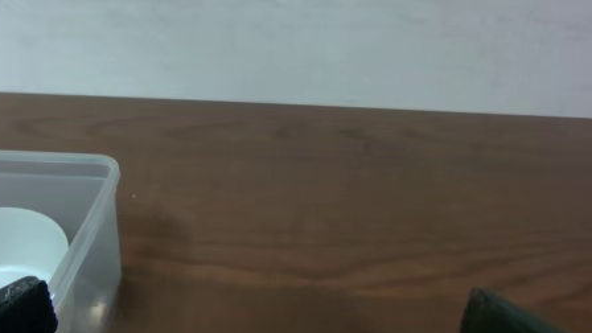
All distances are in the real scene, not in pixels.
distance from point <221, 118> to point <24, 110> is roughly 10.5 inches
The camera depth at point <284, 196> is 16.6 inches.
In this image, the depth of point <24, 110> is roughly 21.3 inches.
